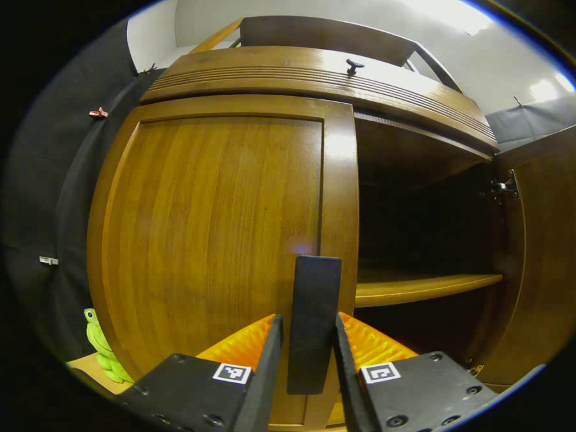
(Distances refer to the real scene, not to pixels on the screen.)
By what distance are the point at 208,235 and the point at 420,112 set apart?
0.964 ft

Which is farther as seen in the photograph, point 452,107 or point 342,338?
point 452,107

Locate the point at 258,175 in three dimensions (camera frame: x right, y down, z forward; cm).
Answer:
(-2.7, -4.0, 17.8)

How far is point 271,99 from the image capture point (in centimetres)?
18.9

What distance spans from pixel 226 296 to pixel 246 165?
0.13 meters

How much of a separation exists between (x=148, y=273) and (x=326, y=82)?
30.4 centimetres

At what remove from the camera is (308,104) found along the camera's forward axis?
19.1 centimetres

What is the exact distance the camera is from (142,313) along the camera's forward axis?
0.487 feet

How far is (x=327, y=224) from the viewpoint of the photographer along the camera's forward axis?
17.1 cm

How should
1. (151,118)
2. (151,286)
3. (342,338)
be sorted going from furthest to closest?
(151,118)
(151,286)
(342,338)

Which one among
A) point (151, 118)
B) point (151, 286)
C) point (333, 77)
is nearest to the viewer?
point (151, 286)

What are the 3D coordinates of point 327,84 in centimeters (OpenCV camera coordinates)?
(4.3, -17.9, 19.6)

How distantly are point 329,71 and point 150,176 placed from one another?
0.840 feet

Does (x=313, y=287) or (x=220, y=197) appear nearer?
(x=313, y=287)

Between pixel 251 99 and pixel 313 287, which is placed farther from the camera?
pixel 251 99

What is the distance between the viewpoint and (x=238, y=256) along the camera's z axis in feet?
0.54

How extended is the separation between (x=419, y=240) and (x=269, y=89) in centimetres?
50.5

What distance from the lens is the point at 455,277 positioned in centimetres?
22.2

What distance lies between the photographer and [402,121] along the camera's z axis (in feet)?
0.69

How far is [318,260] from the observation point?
0.415 feet

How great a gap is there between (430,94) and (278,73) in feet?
0.76

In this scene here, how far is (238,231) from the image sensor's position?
0.17 metres

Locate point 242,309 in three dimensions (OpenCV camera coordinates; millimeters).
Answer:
(-41, 91, 158)
